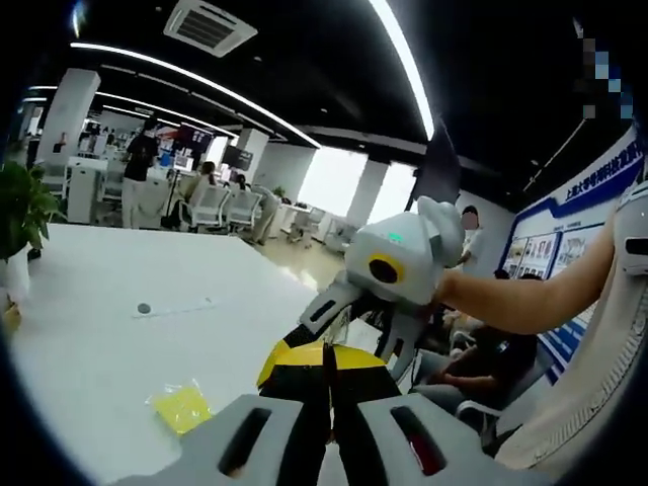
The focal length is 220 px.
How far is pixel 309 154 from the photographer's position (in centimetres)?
576.5

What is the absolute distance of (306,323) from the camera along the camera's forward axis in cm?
17.4

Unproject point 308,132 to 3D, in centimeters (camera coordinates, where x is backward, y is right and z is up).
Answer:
(-504.4, -51.5, 287.5)

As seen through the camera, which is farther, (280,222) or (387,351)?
(280,222)

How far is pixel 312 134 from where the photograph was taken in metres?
5.211

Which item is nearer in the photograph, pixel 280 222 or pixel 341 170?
pixel 280 222

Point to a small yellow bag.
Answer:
(183, 407)

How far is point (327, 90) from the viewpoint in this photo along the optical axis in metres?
2.887

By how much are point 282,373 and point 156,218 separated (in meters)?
3.353

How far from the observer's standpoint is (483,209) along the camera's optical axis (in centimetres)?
381.8

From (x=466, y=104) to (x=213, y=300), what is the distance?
297.3 centimetres

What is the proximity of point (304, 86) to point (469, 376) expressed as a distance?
4136mm

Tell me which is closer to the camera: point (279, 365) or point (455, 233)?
point (279, 365)

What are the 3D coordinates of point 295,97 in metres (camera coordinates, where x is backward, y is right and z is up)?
(-3.467, -0.644, 2.833)

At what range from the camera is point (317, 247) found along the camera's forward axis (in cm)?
529.9

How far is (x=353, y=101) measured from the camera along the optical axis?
303.8cm

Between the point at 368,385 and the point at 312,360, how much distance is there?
3.2 centimetres

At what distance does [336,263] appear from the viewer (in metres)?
4.591

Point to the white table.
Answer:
[101,334]
